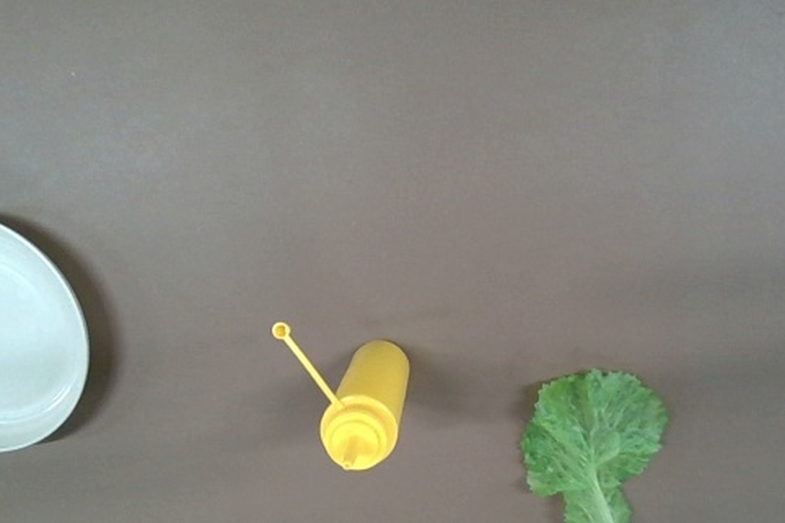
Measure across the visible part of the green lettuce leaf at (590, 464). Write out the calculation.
True size ≈ 9.4 cm
Opposite edges: (523, 451), (634, 474)
Size in the image = √((634 − 523)² + (474 − 451)²) = 113 px
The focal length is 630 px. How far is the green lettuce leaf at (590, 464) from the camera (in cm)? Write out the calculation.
Distance = focal length × true size ÷ size in the image = 630 × 9.4 ÷ 113 = 52.4 cm
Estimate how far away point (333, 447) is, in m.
0.37
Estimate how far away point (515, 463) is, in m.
0.53
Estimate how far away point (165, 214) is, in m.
0.49
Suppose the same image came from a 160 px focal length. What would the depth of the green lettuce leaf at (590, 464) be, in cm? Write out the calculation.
Distance = focal length × true size ÷ size in the image = 160 × 9.4 ÷ 113 = 13.3 cm
